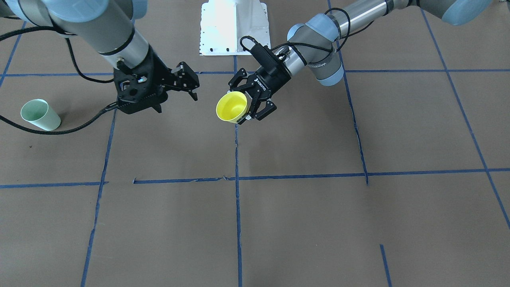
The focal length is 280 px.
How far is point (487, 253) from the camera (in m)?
0.781
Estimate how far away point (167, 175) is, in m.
0.829
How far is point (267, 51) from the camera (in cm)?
61.0
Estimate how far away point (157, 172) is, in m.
0.833
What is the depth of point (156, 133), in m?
0.882
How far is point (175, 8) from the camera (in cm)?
111.7
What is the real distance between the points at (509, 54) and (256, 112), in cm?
112.0
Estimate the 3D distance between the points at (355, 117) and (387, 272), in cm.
48.0
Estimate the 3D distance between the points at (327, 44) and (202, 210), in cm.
55.6
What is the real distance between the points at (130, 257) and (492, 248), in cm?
100.8
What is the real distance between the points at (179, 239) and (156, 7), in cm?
91.1
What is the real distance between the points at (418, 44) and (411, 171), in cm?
55.2
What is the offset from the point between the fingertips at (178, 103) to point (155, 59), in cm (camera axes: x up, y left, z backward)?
5.6, -0.1, 15.1
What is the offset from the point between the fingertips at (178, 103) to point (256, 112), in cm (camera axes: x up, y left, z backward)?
-1.5, -18.4, -4.9
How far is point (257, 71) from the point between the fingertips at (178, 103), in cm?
20.8
